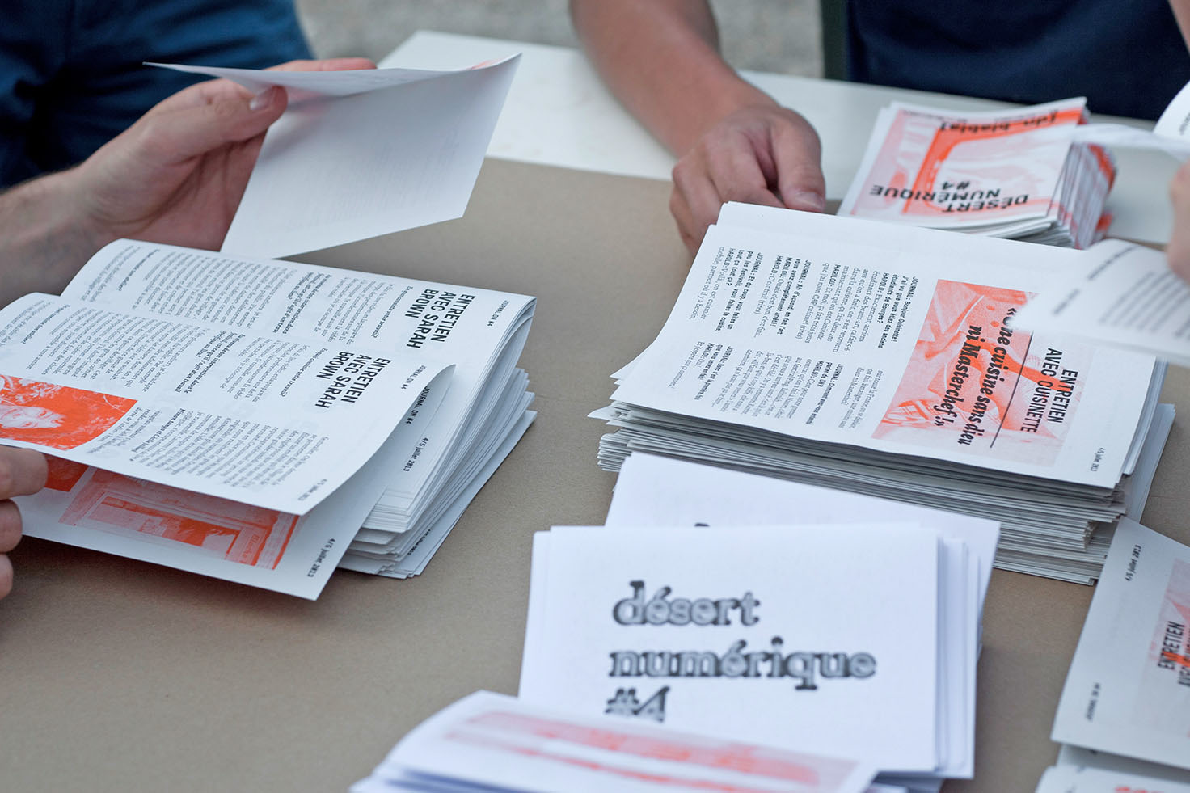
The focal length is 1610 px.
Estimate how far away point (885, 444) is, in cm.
63.7
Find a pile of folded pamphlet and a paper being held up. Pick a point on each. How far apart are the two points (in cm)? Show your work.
Pile of folded pamphlet: pixel (897, 380), depth ~ 66.0 cm
Paper being held up: pixel (363, 153), depth ~ 78.8 cm
Offset across the image ~ 26.3 cm
Depth offset = 78.8 - 66.0 = 12.8 cm
Straight-line distance = sqrt(offset across the image**2 + depth offset**2) = sqrt(26.3**2 + 12.8**2) = 29.2 cm
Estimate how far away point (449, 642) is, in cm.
61.6
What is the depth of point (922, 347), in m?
0.669
